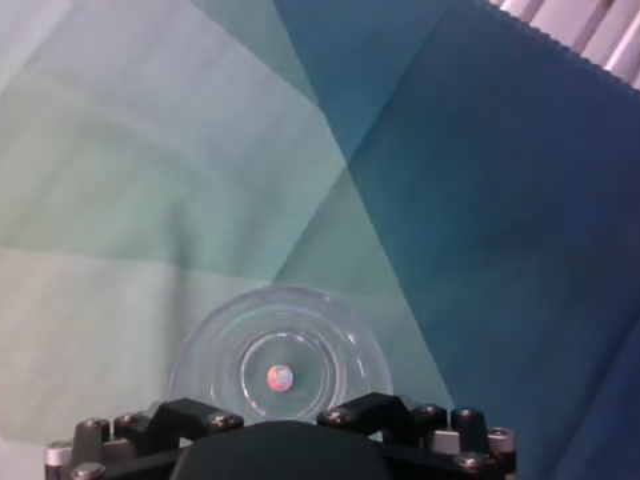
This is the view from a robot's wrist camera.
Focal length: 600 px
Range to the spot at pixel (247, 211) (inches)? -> 16.0 inches
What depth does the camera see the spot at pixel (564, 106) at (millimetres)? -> 420 millimetres
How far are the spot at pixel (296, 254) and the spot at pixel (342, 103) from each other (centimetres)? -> 10.9 centimetres
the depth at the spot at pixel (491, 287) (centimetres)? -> 40.7 centimetres
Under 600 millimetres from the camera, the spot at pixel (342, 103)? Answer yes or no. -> Yes
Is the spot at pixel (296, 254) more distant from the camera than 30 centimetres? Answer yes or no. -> Yes
